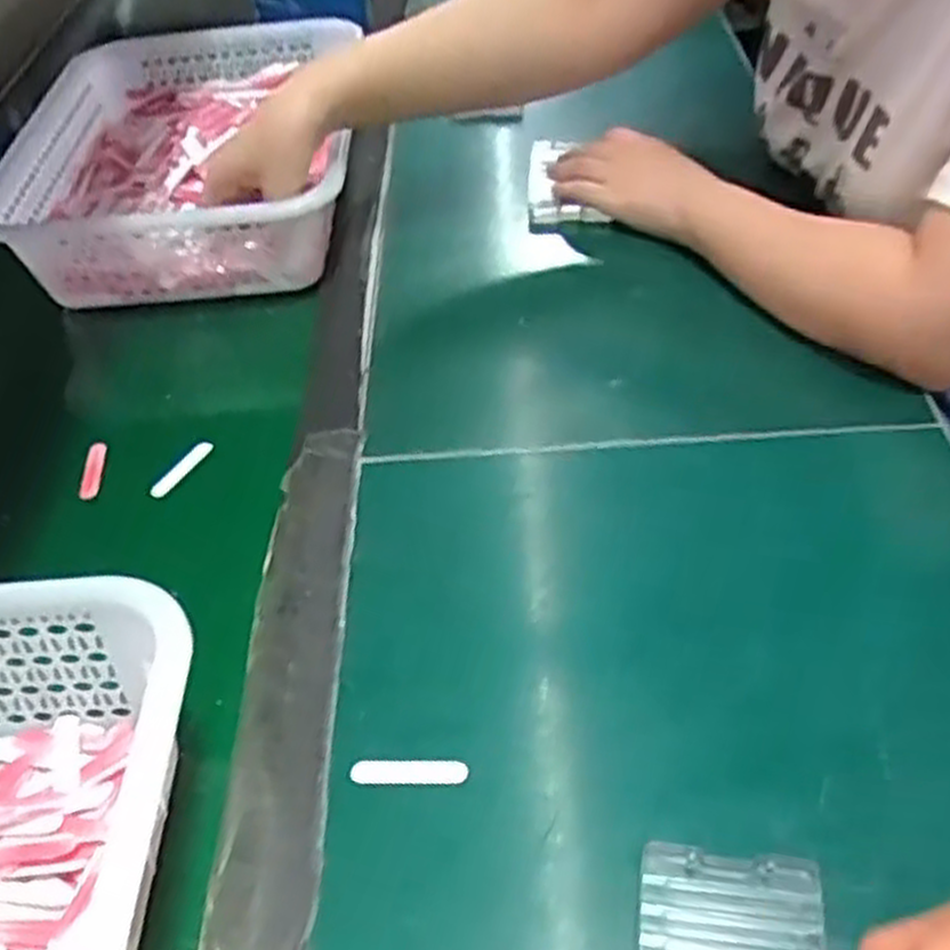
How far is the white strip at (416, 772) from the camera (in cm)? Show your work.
Endpoints: (349, 772), (469, 772)
Real size ≈ 5.4 cm
Size in the image = 469 − 349 = 120 px
Focal length ≈ 920 px
Distance = focal length × real size / size in the image = 920 × 5.4 / 120 = 41.4 cm
